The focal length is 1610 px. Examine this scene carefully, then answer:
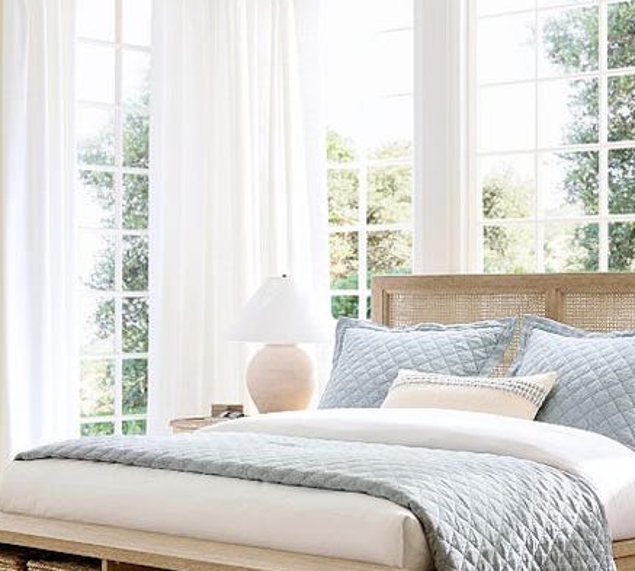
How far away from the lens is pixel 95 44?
21.2 ft

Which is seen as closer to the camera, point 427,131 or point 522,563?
point 522,563

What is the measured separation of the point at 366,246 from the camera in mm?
6390

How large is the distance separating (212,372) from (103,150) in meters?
1.02

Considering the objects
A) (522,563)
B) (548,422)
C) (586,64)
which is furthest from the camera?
(586,64)

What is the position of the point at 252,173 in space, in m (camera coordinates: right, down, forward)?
(-0.27, -0.45, 6.54)

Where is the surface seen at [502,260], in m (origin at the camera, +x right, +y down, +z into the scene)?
(0.68, -0.09, 5.95)

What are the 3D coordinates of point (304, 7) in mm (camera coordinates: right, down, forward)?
(-53, -1103, 6433)

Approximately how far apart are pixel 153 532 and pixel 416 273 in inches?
90.8

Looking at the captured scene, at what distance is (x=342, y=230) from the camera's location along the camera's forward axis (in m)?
6.46

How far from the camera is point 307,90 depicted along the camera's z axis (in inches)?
252

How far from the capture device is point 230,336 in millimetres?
5965

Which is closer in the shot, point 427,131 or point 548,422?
point 548,422

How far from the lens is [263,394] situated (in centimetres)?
598

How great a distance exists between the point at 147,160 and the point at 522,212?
1658 millimetres

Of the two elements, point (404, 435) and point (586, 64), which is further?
point (586, 64)

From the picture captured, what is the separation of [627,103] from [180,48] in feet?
6.43

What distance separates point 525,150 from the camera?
587cm

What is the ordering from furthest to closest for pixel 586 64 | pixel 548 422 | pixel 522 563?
pixel 586 64 > pixel 548 422 > pixel 522 563

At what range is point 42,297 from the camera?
6.09 metres

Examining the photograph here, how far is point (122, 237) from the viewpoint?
657 cm

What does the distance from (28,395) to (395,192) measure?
162cm

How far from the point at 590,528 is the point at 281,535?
0.79 metres
